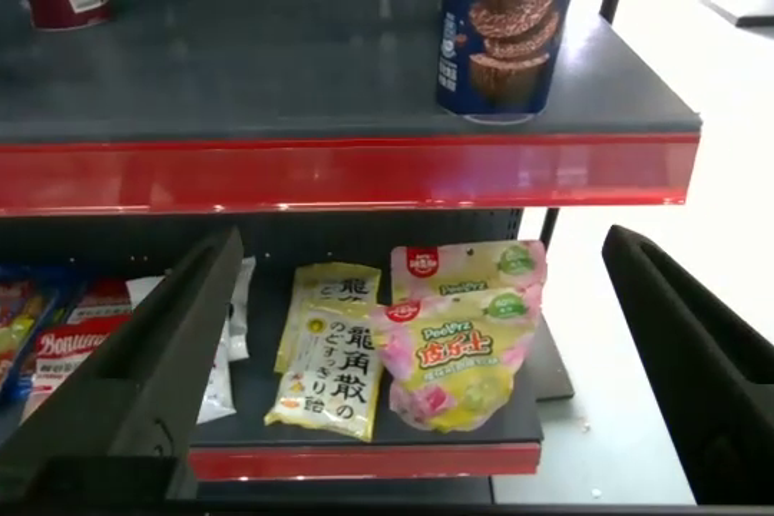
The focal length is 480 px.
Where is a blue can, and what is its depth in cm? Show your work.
Position in the image: (502, 33)
Edge pixels: (439, 60), (555, 60)
Size in pixels = 555 − 439 = 116 px
Real size ≈ 5.9 cm
Depth = focal length × real size / size in pixels = 480 × 5.9 / 116 = 24.4 cm
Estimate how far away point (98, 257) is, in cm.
76.3
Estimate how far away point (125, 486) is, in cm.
6.2
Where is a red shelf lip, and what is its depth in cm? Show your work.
Position in the image: (498, 171)
Edge pixels: (312, 140), (313, 210)
Size in pixels = √((313 − 312)² + (210 − 140)²) = 70 px
Real size ≈ 3.9 cm
Depth = focal length × real size / size in pixels = 480 × 3.9 / 70 = 26.7 cm
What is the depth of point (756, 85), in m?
2.178
